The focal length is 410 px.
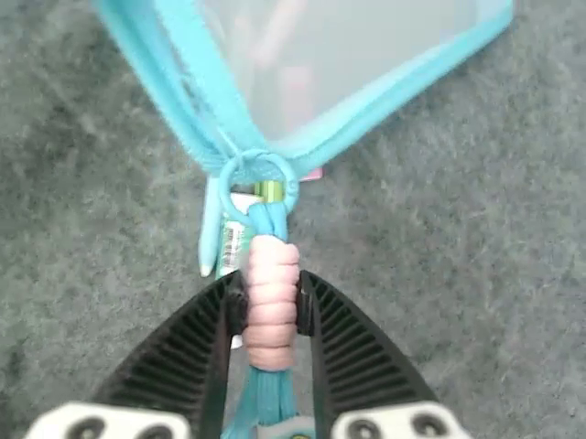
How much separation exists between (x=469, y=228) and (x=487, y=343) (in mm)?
75

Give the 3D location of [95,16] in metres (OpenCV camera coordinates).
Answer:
(-0.106, -0.105, 0.214)

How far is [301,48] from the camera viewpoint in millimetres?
230

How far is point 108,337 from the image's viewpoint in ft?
0.75

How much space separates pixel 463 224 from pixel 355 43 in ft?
0.41

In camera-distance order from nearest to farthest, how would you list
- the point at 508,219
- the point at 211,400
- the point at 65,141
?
1. the point at 211,400
2. the point at 65,141
3. the point at 508,219

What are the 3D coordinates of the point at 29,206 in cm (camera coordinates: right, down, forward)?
(-14.2, -0.7, 21.7)

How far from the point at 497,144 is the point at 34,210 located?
265mm

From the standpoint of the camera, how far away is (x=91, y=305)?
225 millimetres

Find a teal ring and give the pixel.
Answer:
(259, 177)

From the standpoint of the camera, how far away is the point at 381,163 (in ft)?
0.80

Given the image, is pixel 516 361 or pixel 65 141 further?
pixel 516 361

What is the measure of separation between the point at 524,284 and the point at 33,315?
0.29 meters

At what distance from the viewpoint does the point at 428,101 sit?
9.57 inches

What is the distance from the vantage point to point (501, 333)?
26.3 centimetres

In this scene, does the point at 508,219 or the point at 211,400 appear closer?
the point at 211,400

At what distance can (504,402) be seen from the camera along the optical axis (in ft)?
0.88

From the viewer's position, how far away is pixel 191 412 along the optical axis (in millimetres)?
81
